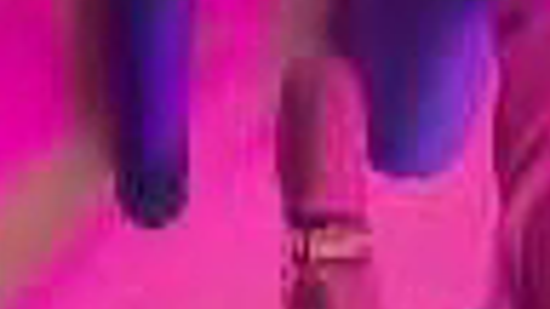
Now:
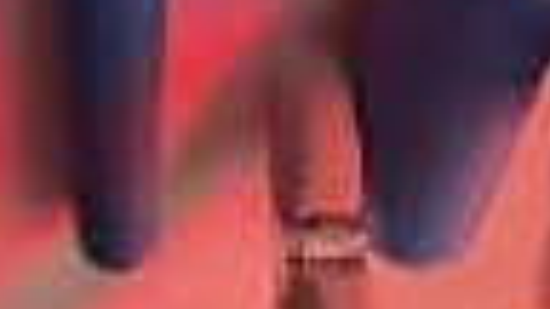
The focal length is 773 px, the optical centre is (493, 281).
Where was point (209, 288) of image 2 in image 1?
[225, 253]
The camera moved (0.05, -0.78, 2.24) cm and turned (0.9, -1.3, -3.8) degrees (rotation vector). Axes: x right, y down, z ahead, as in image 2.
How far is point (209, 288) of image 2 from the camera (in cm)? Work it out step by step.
Match in image 1: (225, 253)
Lens distortion: too large to triangulate
Estimated depth ≈ 15.7 cm
